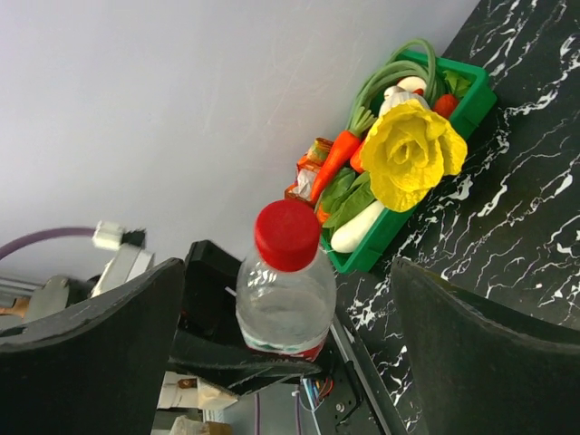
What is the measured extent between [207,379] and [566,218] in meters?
0.414

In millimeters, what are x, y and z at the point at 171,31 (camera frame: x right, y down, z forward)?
(-197, -307, 568)

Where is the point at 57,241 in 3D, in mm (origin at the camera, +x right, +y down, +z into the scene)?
(-486, 42, 724)

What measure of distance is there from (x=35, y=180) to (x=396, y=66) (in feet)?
2.262

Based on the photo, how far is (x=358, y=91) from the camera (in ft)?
2.246

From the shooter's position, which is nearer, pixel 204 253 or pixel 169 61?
pixel 204 253

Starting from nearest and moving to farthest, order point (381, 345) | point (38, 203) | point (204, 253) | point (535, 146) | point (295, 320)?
1. point (295, 320)
2. point (204, 253)
3. point (535, 146)
4. point (381, 345)
5. point (38, 203)

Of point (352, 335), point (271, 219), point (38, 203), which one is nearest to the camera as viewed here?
point (271, 219)

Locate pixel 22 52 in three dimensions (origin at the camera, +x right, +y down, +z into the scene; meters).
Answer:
(-0.414, -0.258, 0.536)

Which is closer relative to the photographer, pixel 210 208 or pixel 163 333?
pixel 163 333

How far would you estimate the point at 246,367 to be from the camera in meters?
0.271

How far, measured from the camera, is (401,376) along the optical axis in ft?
1.683

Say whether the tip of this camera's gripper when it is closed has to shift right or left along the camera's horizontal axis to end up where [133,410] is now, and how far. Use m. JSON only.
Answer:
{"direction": "left", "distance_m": 0.043}

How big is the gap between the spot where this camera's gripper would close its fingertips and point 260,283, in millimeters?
56

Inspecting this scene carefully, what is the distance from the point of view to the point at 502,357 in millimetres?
70

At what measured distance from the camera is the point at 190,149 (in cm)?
68.4

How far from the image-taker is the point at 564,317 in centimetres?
37.0

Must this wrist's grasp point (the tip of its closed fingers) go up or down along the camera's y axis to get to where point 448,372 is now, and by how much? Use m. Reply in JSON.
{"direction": "down", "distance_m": 0.021}

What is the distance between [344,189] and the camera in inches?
25.99

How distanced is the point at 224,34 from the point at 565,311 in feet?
2.008

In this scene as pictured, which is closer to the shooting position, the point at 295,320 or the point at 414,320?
the point at 414,320

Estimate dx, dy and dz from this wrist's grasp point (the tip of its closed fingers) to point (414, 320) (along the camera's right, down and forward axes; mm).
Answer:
(43, 14, -29)

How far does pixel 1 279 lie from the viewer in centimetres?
72.0

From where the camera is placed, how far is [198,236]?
2.631 feet

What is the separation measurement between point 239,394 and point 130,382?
225mm

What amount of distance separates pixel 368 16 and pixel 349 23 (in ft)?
0.120

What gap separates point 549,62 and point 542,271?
28.4 cm
